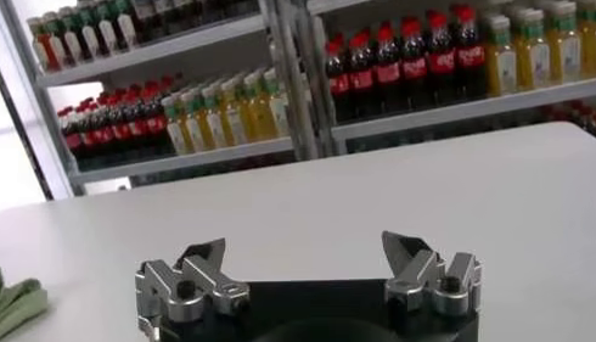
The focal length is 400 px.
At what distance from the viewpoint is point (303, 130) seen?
3.602 ft

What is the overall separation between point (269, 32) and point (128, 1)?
541 millimetres

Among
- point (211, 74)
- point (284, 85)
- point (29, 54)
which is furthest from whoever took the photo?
point (29, 54)

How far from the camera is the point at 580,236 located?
0.359 m

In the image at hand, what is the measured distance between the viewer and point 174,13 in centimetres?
122.0

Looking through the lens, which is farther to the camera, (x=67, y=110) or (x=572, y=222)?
(x=67, y=110)

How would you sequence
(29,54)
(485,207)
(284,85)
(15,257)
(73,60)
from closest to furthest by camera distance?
1. (485,207)
2. (15,257)
3. (284,85)
4. (73,60)
5. (29,54)

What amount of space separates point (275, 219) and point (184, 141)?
85.7 cm

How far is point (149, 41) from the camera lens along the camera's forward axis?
1277 millimetres

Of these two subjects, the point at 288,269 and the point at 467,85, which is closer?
the point at 288,269

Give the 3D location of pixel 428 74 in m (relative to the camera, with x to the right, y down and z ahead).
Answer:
(0.352, -0.260, 1.081)

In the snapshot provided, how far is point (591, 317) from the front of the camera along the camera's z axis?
280 millimetres

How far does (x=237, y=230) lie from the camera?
1.756 ft

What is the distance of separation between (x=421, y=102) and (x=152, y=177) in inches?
41.95

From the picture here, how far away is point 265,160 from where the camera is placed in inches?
55.40

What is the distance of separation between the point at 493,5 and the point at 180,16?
97.5 centimetres

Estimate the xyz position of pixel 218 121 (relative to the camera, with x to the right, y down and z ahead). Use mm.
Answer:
(-250, -157, 1258)

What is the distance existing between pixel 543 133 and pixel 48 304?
694 millimetres

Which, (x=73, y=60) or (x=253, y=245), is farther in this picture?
(x=73, y=60)

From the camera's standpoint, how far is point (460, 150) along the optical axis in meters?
0.606

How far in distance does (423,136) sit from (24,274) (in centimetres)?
108.1

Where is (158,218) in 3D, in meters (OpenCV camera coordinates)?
(-0.224, 0.075, 0.646)

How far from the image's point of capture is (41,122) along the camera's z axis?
220.4cm
